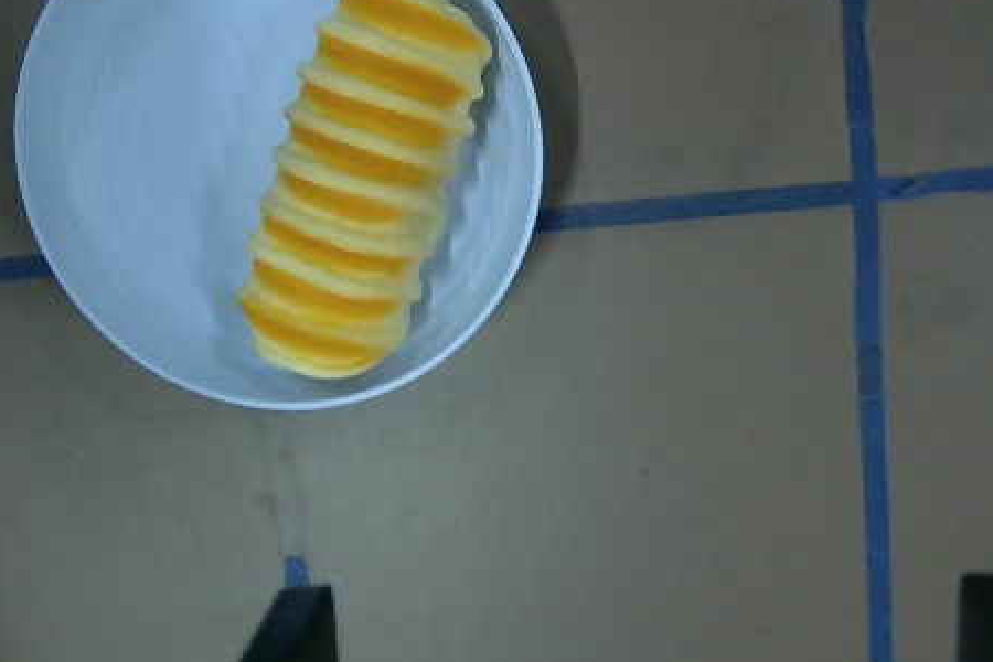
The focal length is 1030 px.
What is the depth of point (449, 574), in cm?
43.8
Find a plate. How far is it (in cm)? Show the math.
Position in the image: (171, 40)
Edges: (16, 143), (541, 143)
Apparent span = 541 - 16 = 525 px
Real span ≈ 19.8 cm
Distance = focal length · real span / apparent span = 1030 · 19.8 / 525 = 38.8 cm
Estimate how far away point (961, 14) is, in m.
0.384
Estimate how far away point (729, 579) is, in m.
0.431
